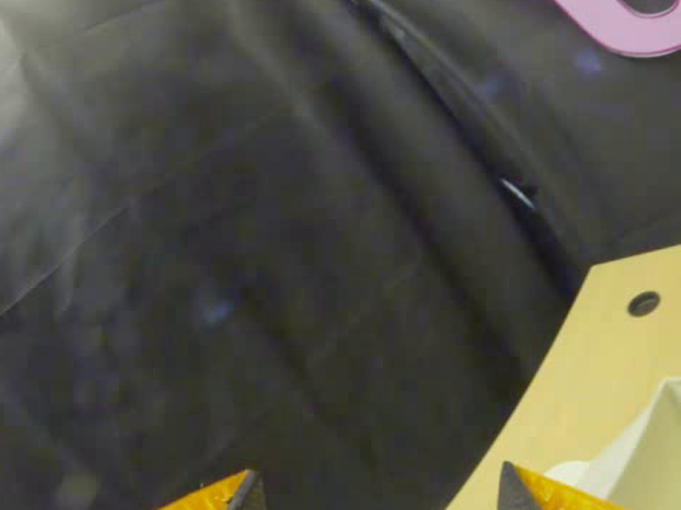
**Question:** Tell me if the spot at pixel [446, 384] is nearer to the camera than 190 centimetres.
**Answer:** yes

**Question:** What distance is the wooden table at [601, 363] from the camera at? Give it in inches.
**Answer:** ~22.7 inches

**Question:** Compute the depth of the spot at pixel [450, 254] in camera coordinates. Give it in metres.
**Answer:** ~0.912 metres

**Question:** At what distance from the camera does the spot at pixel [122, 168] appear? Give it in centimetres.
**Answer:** ~69.3 centimetres

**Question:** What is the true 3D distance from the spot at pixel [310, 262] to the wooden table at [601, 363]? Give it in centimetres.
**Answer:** ~49.1 centimetres

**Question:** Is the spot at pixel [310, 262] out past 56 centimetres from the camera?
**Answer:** yes

